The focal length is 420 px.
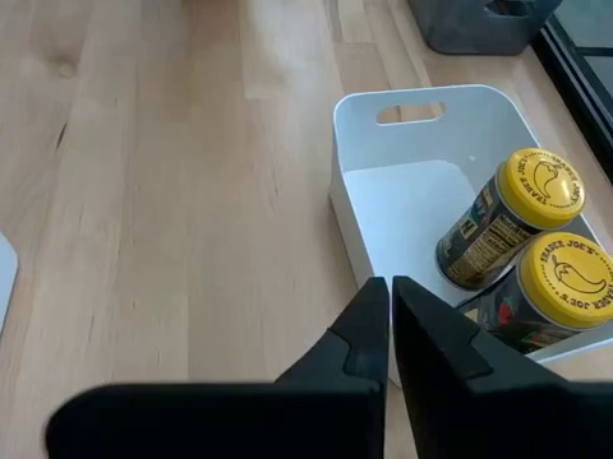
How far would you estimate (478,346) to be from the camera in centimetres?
6.6

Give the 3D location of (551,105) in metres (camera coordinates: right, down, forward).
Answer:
(0.259, -0.132, 0.414)

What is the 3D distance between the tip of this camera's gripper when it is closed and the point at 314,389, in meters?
0.075

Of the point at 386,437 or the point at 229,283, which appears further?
the point at 229,283

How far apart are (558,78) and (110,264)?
469mm

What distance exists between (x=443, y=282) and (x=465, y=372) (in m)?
0.253

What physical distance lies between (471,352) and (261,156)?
30.4 cm

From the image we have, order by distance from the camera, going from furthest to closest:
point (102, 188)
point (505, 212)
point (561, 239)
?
1. point (102, 188)
2. point (505, 212)
3. point (561, 239)

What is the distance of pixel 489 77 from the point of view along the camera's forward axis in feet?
1.407

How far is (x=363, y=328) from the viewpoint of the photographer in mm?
74

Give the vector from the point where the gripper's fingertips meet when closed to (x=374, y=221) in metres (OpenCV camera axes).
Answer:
(0.033, -0.025, 0.214)

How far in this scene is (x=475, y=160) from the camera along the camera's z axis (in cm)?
33.8

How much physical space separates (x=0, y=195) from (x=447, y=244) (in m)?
0.322

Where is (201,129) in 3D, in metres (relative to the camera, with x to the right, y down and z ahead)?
(-0.088, -0.085, 0.360)

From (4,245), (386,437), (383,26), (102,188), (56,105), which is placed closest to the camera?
(386,437)

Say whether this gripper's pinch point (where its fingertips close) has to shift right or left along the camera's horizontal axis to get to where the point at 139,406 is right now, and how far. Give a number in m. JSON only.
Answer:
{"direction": "left", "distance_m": 0.035}

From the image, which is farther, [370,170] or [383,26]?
[383,26]

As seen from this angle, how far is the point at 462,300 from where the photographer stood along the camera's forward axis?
292 millimetres

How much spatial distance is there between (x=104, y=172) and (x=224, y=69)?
0.488ft

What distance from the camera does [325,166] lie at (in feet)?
1.150

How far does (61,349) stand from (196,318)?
0.259 ft

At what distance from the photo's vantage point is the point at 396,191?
33.7cm

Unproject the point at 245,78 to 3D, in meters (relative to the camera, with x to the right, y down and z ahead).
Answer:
(-0.056, -0.142, 0.395)

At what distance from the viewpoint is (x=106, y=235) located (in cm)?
30.5

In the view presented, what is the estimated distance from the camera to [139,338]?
0.888ft

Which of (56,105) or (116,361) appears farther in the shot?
(56,105)

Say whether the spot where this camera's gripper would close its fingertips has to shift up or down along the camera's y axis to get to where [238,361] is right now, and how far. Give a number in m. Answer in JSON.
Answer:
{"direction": "down", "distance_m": 0.065}
